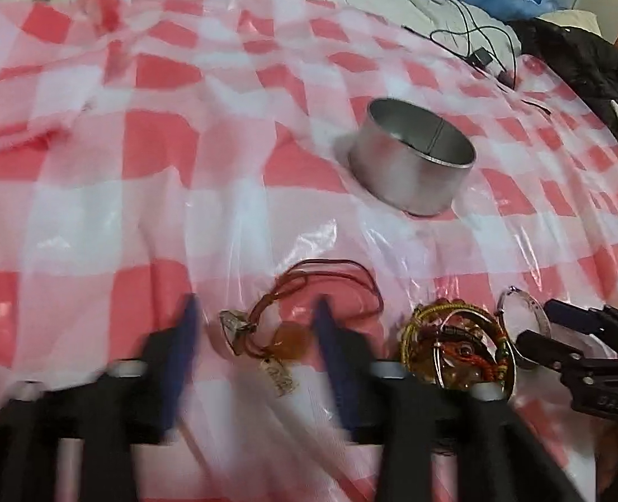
### the depth at the spot at (21, 231) in centimeters?
13.8 centimetres

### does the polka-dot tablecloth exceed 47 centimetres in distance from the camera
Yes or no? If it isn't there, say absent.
absent

### Does the spot at (57, 122) lie farther from the camera than the spot at (397, 14)? Yes or no?
No

### Find the round silver metal tin and give the pixel. If it isn't there, say absent.
(418, 158)

